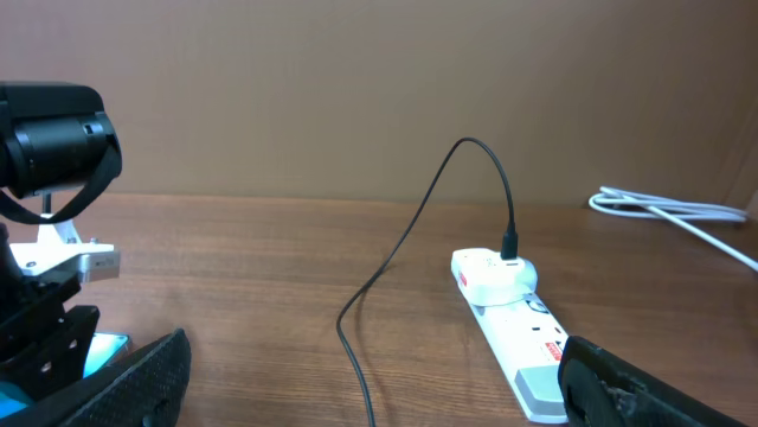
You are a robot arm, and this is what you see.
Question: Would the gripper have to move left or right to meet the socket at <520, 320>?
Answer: right

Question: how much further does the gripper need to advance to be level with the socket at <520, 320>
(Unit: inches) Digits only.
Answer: 7.8

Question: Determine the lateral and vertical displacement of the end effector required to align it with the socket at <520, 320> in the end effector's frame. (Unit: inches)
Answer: 5.0 to the right, then 6.2 down

